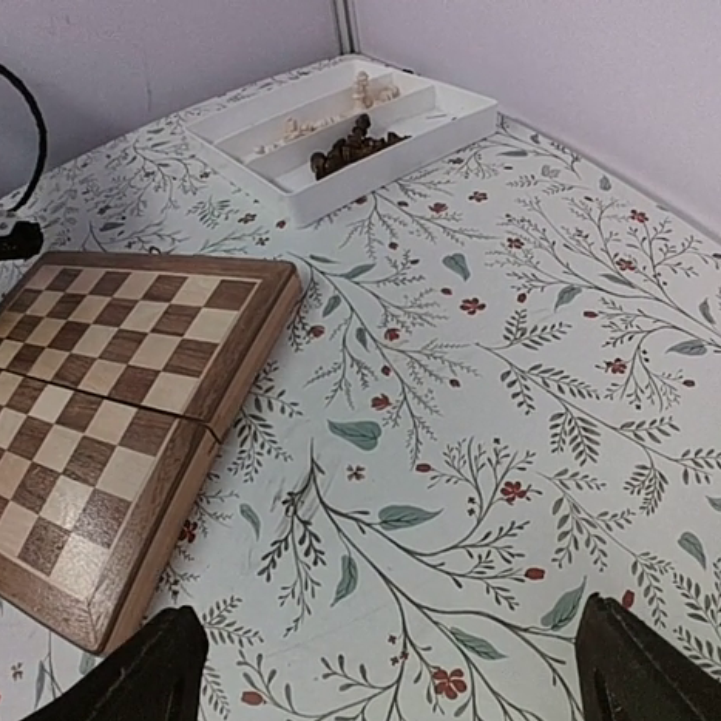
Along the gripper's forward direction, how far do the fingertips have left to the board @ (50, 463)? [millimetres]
168 mm
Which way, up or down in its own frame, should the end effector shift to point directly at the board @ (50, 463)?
down
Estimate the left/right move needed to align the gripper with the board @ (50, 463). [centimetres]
left by 20.8 cm
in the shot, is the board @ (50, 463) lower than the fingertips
no
